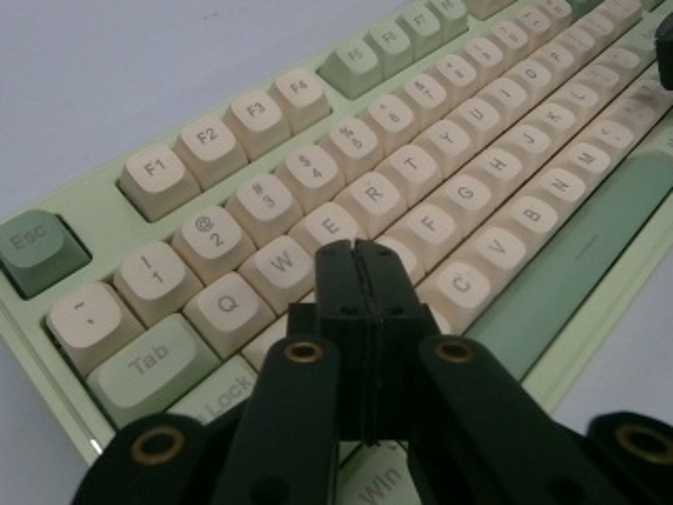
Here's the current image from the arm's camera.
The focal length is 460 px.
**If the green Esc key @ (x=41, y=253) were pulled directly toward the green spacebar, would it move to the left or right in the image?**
Right.

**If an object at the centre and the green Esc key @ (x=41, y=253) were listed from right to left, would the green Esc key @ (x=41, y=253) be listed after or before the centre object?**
After.

